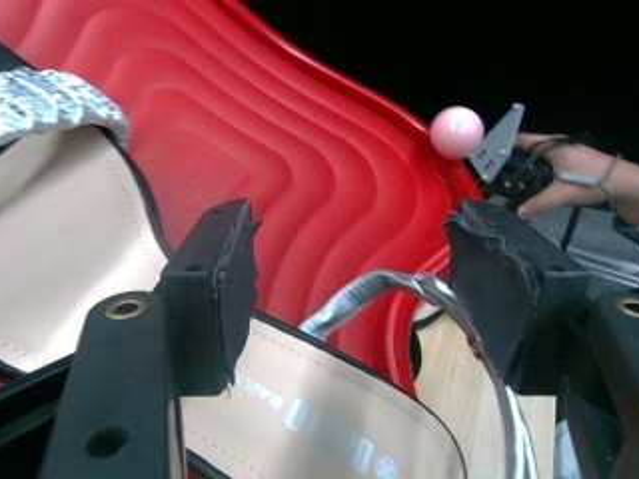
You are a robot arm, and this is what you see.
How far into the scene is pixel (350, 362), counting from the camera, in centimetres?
13.8 centimetres

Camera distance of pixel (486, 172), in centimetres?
51.0 centimetres

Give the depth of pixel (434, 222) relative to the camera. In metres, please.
0.258 metres

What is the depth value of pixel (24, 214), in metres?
0.141 metres

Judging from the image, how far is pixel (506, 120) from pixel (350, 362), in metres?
0.441 metres

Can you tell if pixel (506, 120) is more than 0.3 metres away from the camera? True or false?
true

